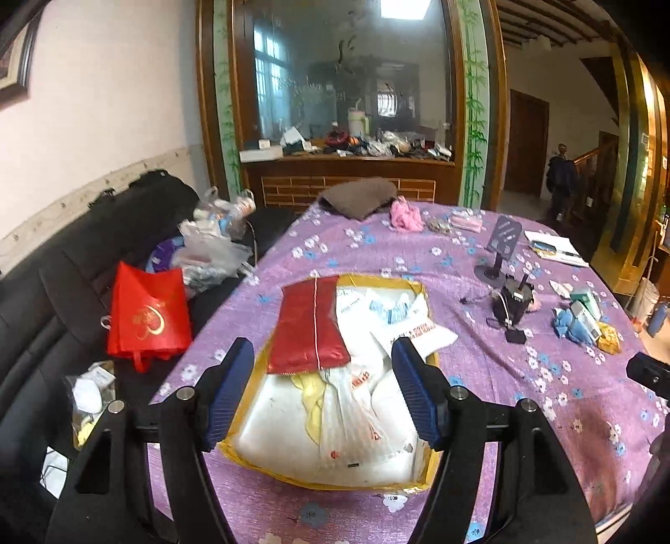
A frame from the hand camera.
How much distance separates the camera from the pink cloth near column 404, row 216? -> 618 mm
How far do you reckon the red foil pouch near column 310, row 331 is from the phone stand near column 503, row 247? -> 398 mm
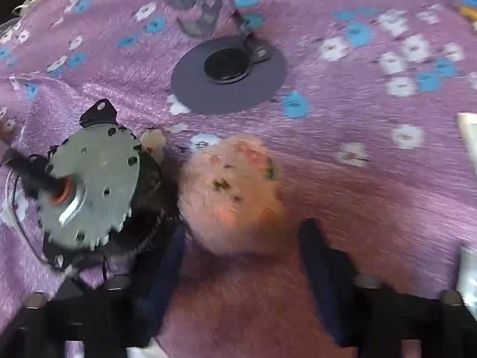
How much distance separates the camera from the phone stand near column 228, row 74? -> 187 mm
How far do you reckon the round pink soft packet near column 233, row 195 is from the grey electric motor near column 95, row 192? -> 55 mm
